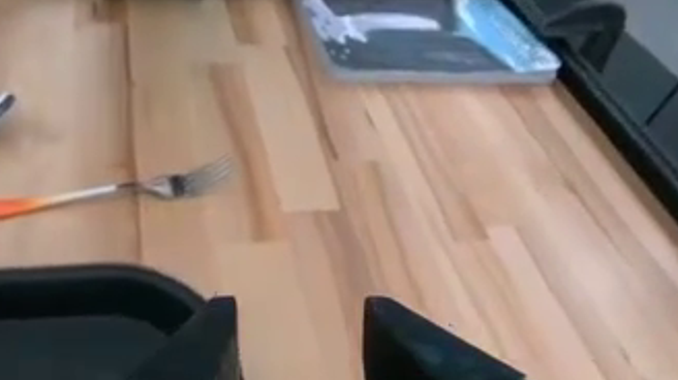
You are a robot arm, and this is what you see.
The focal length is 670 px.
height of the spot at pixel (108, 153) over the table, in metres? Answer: 0.000 metres.
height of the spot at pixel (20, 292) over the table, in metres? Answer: 0.019 metres.
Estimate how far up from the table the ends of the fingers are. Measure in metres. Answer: 0.228 metres.
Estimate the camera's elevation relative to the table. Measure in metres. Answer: 0.317 metres.
